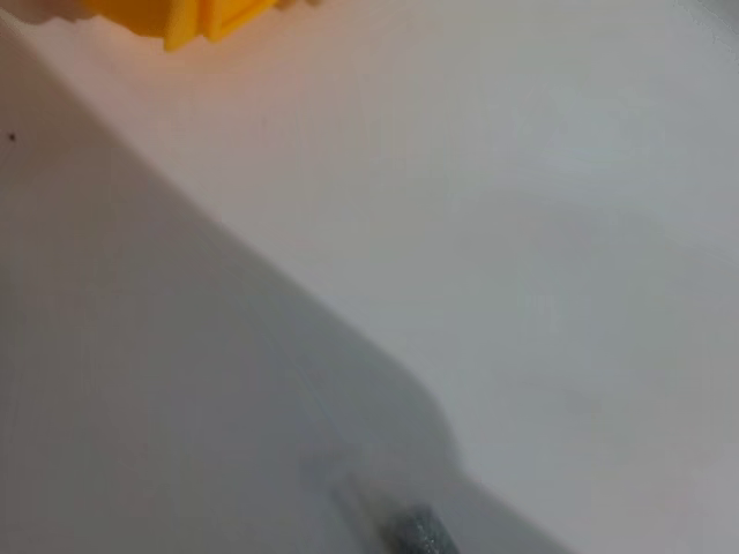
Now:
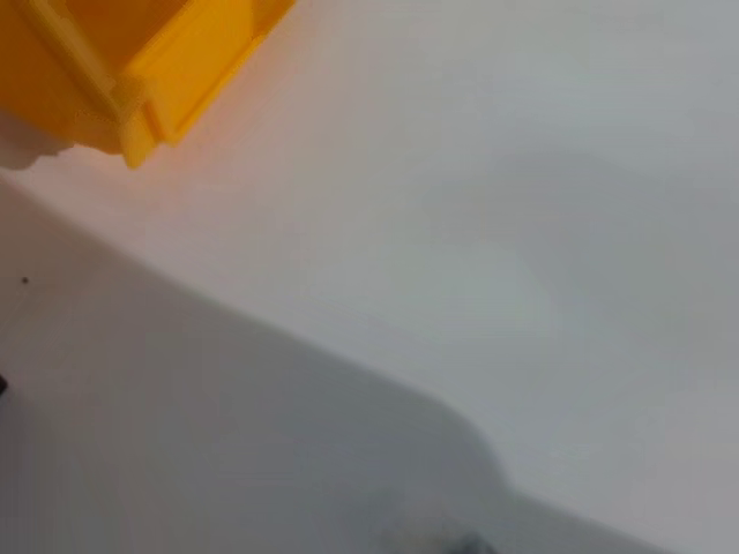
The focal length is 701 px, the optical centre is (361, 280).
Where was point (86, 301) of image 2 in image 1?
[72, 177]
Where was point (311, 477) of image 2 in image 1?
[270, 414]
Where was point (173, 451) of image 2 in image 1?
[134, 354]
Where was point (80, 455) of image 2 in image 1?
[31, 332]
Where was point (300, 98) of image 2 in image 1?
[335, 46]
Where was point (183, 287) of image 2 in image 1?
[178, 193]
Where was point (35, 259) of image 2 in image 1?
[26, 118]
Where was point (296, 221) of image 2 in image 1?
[306, 161]
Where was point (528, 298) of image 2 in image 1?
[511, 298]
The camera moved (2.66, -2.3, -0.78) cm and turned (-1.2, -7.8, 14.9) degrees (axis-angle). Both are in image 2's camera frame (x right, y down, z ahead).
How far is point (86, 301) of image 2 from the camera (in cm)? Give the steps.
In image 1: (72, 177)
Lens distortion: small
Without the rotation = (72, 177) rotated by (1.2, 7.8, -14.9) degrees = (159, 230)
Shift in x = 159 - 86 = 73 px
Pixels from centre = 159 - 361 = -202 px
Depth = (focal length × move right - pixels from centre × move ahead) / shift = (701 × 2.66 - (-202) × (-0.78)) / 73 = (1864.66 - 157.56) / 73 = 1707.1 / 73 = 23.4 cm
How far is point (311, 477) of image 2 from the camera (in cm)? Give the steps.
In image 1: (270, 414)
Lens distortion: small
Without the rotation = (270, 414) rotated by (1.2, 7.8, -14.9) degrees = (400, 405)
Shift in x = 400 - 311 = 89 px
Pixels from centre = 400 - 361 = 39 px
Depth = (focal length × move right - pixels from centre × move ahead) / shift = (701 × 2.66 - 39 × (-0.78)) / 89 = (1864.66 - (-30.42)) / 89 = 1895.08 / 89 = 21.3 cm
